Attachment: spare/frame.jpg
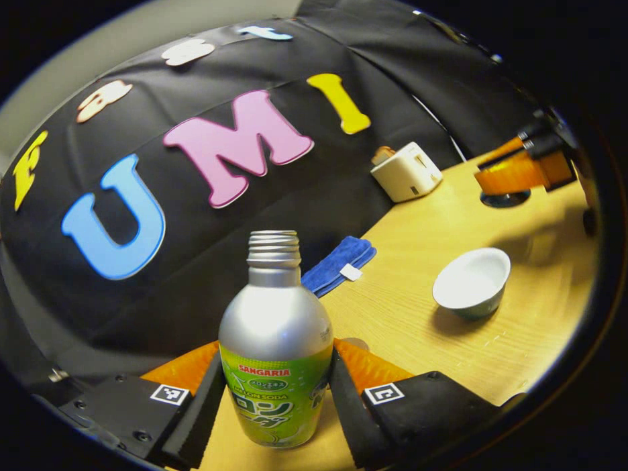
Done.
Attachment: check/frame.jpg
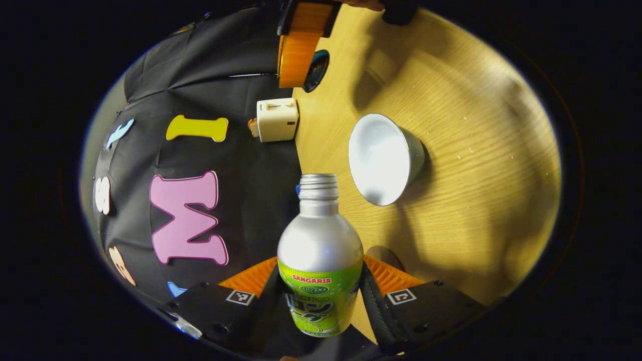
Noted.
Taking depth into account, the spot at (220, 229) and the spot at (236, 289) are 46.1 cm apart.
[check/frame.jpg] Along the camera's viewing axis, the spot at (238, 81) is 52.0 cm out.
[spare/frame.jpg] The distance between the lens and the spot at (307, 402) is 8.6 cm.
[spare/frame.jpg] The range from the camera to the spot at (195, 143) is 45.2 cm.
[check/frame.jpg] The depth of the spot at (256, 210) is 51.6 cm.
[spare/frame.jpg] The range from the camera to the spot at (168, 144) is 42.1 cm.
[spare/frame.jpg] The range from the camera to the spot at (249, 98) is 50.6 cm.
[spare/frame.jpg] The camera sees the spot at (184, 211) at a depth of 45.4 cm.
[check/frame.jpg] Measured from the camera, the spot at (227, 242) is 41.7 cm away.
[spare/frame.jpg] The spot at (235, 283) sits 51.7 cm from the camera.
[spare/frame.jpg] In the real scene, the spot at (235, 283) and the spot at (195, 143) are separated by 43.8 cm, point to point.
